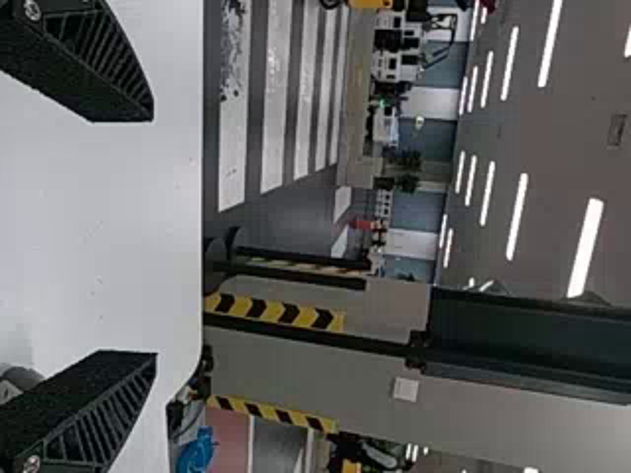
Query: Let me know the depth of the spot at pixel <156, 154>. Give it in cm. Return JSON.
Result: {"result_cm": 47.8}
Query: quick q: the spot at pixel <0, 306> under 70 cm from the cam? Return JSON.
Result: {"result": true}
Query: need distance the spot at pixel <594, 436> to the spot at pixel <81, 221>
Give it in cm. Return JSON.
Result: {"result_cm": 261.2}
